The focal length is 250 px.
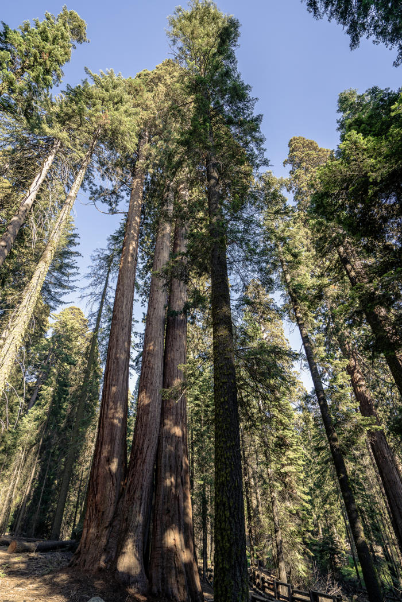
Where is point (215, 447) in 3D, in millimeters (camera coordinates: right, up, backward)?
(242, -2424, -4211)

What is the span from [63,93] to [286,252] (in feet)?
36.8

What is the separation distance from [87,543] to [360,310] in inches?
324

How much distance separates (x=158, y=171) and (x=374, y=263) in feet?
32.6

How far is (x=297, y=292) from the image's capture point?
37.0 ft

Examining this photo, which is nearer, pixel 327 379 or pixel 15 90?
pixel 15 90

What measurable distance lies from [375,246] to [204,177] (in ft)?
18.9

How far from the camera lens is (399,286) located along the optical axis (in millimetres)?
6375

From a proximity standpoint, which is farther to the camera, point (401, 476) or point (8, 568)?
point (401, 476)

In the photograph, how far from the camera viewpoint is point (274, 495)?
10695mm

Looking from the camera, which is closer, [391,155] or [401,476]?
[391,155]

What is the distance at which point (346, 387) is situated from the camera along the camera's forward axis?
39.1ft

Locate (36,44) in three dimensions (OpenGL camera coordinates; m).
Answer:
(-5.47, 8.53, -8.45)

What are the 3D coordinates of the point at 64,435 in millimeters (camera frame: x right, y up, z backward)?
(-10952, -10791, -20344)

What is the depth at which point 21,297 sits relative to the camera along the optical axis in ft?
26.0

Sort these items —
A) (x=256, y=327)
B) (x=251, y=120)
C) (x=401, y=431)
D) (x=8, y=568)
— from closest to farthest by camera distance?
(x=8, y=568) < (x=401, y=431) < (x=251, y=120) < (x=256, y=327)

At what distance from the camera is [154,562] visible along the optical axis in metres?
5.13

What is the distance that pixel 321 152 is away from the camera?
1405 cm

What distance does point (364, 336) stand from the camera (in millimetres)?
6965

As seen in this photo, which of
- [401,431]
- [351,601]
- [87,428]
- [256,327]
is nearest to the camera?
[401,431]

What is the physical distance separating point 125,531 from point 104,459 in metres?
1.51

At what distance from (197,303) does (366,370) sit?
1090 centimetres

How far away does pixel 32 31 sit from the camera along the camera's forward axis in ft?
28.0
